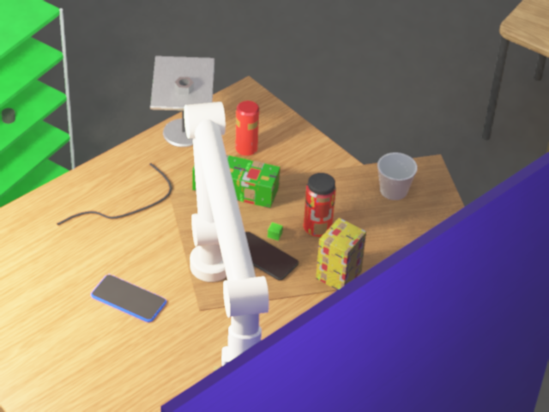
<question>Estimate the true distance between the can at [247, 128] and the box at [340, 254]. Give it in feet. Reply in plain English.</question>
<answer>Measured in 3D, the distance from the can at [247, 128] to the box at [340, 254] is 1.5 ft.</answer>
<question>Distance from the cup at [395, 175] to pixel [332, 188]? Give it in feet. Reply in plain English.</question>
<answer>The vector from pixel [332, 188] to the cup at [395, 175] has a length of 0.9 ft.</answer>
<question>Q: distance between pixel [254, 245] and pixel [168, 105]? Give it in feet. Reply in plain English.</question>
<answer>Going straight from pixel [254, 245] to pixel [168, 105] covers 1.3 ft.</answer>
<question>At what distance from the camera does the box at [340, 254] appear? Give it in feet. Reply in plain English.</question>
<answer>The distance between the lens and the box at [340, 254] is 10.0 ft.</answer>
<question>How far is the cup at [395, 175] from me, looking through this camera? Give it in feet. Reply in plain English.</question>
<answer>The distance between the lens and the cup at [395, 175] is 11.0 ft.</answer>
